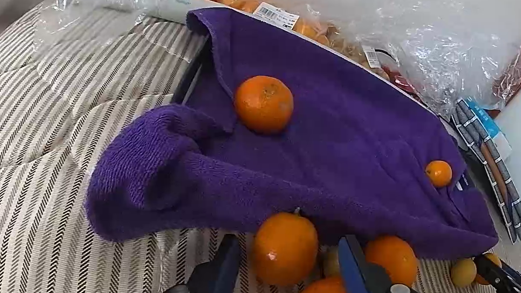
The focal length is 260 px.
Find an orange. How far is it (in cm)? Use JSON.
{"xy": [285, 248], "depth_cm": 11.3}
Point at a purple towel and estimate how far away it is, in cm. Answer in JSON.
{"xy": [336, 143], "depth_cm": 21.8}
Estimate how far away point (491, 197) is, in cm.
39.9
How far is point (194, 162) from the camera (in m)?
0.10
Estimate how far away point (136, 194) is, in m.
0.10
